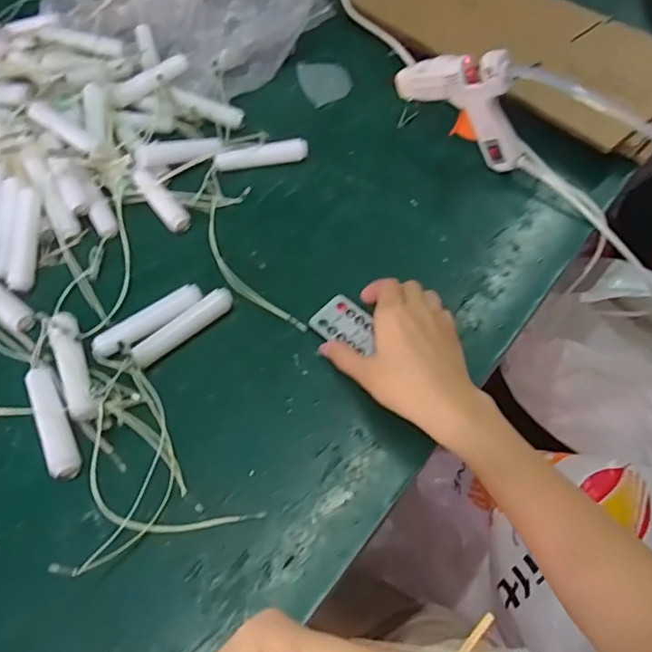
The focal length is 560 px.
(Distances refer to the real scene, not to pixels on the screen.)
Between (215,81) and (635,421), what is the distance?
622 mm

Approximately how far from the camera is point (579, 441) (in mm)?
729

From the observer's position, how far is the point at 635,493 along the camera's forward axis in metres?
0.588

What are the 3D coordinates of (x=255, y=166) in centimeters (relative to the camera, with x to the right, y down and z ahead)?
(-6.9, -15.9, 55.9)

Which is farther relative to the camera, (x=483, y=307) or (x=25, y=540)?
(x=483, y=307)

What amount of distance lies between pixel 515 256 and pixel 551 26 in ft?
1.106

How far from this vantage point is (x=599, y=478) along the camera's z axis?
632 millimetres

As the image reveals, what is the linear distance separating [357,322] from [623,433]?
432mm

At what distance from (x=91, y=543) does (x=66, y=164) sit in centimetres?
33.5

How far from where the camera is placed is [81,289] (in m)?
0.481

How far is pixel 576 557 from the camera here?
1.095 ft

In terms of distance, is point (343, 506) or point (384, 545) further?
point (384, 545)

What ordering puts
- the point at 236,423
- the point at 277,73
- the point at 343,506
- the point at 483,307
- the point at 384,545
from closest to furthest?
the point at 343,506
the point at 236,423
the point at 483,307
the point at 277,73
the point at 384,545

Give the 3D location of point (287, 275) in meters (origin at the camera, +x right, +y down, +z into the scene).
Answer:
(-0.033, -0.044, 0.493)

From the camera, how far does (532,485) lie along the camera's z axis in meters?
0.338

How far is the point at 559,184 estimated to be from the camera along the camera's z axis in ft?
1.733

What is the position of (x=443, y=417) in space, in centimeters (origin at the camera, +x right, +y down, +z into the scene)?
(7.5, 5.8, 35.5)

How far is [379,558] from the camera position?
83.0 centimetres

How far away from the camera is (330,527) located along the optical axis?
0.370 metres

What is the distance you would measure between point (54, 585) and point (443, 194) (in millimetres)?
454

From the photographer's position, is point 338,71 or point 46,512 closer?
point 46,512

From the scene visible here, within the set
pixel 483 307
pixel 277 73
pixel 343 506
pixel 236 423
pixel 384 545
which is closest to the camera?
pixel 343 506

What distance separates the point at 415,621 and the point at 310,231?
406mm
